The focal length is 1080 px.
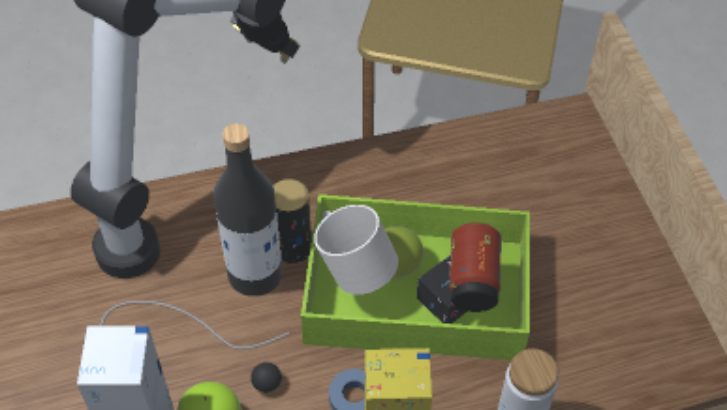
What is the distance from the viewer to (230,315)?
1.505 meters

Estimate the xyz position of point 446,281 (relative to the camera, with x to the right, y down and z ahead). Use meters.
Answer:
(0.113, 0.105, 1.474)

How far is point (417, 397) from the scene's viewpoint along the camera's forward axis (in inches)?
47.64

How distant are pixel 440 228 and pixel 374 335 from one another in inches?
8.30

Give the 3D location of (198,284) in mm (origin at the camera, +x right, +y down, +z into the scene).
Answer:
(-228, 113, 1534)

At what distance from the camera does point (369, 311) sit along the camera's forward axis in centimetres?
150.6

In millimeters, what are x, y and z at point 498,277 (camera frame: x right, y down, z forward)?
(179, 96, 1421)

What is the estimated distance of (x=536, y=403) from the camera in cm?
129.7

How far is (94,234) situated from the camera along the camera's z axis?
5.074 ft

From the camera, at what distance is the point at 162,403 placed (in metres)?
1.321

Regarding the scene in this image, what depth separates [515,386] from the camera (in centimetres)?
129.1

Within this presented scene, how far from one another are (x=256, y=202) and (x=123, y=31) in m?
0.258

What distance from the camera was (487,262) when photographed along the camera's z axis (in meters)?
1.416

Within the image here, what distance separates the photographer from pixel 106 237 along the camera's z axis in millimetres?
1500
